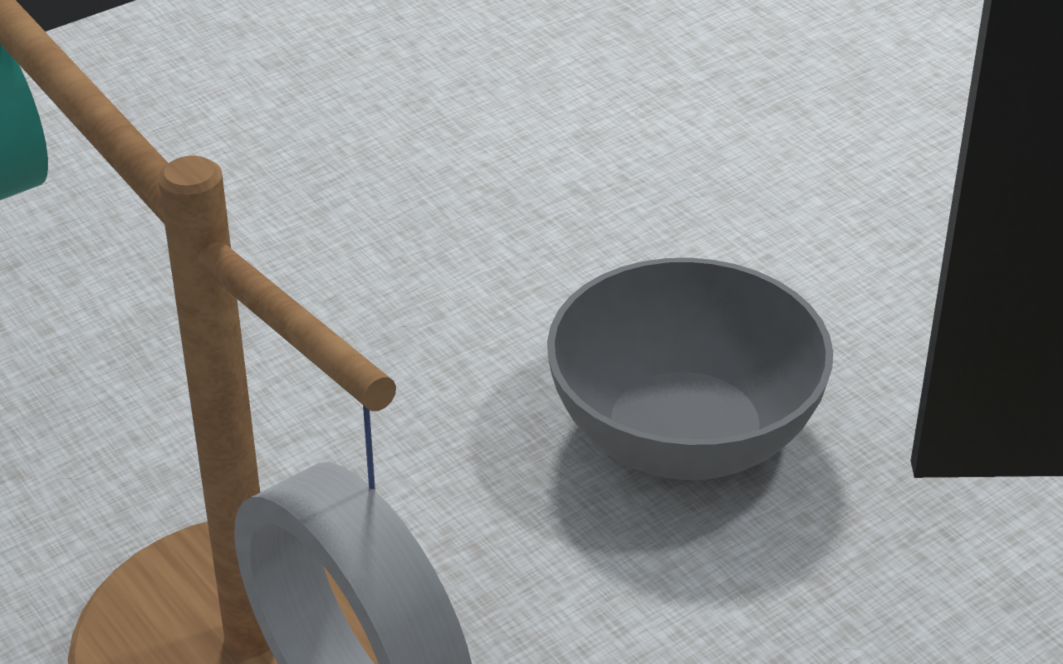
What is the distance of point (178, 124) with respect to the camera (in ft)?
3.411

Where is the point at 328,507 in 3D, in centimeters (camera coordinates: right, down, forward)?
(-5.8, 5.0, 60.6)

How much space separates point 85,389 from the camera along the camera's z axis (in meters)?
0.891

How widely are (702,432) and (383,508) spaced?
0.925ft

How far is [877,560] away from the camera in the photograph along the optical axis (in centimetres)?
81.5

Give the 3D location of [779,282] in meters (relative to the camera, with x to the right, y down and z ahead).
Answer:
(0.103, -0.020, 0.873)

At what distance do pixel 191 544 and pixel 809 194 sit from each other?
0.355 metres

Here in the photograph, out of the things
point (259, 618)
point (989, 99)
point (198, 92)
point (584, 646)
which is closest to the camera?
point (989, 99)

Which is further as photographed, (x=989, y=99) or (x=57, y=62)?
(x=57, y=62)

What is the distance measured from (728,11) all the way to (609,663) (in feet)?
1.497

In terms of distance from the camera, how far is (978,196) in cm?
61.8

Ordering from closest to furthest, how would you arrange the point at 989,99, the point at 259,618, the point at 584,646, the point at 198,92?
the point at 989,99, the point at 259,618, the point at 584,646, the point at 198,92

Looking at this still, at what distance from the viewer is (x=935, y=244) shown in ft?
3.168

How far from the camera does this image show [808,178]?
1005 millimetres

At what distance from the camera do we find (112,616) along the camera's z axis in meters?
0.776

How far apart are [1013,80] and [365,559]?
0.226m

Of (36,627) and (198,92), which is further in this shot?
(198,92)

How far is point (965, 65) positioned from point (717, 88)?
0.426 ft

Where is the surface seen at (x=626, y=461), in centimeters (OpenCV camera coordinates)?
(3.7, 5.0, 82.4)

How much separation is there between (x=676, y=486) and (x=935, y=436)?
183 millimetres

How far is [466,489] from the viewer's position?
2.774 feet

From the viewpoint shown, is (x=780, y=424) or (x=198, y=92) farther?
(x=198, y=92)

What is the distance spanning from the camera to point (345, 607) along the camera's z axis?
0.778 m
